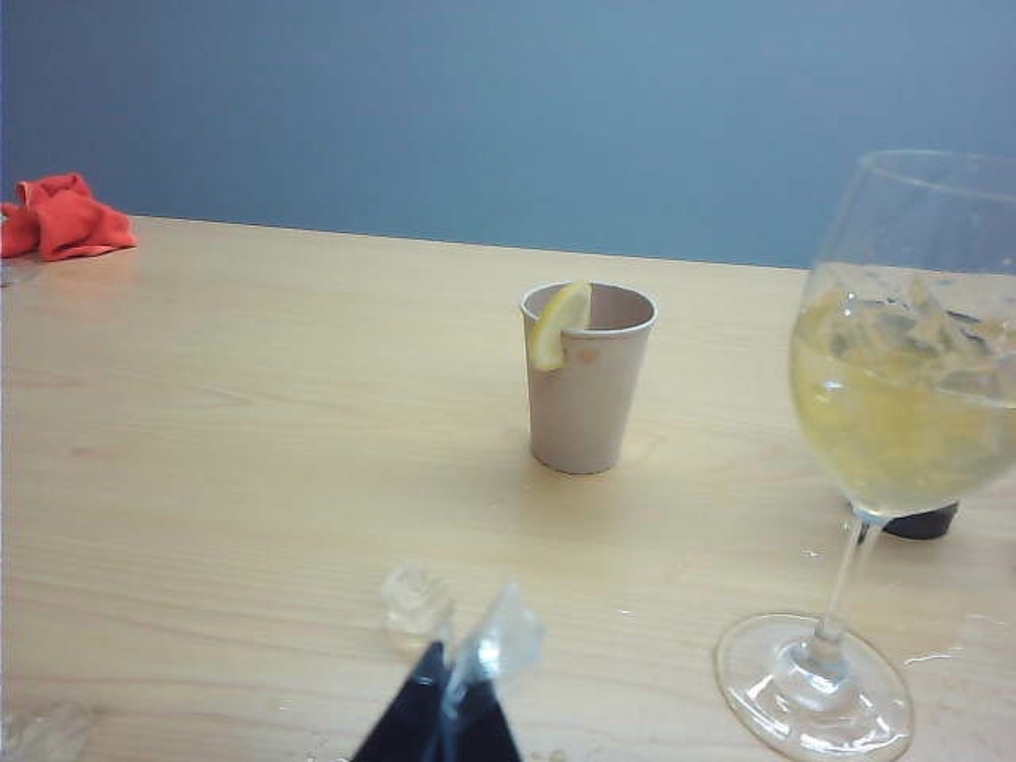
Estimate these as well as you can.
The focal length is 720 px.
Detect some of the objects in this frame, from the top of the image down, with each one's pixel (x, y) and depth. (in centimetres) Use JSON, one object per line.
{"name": "red cloth", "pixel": [57, 216], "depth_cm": 67.5}
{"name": "lemon slice", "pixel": [570, 305], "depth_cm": 35.2}
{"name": "wine glass", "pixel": [902, 365], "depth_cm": 19.9}
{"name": "paper cup", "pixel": [580, 408], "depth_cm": 38.4}

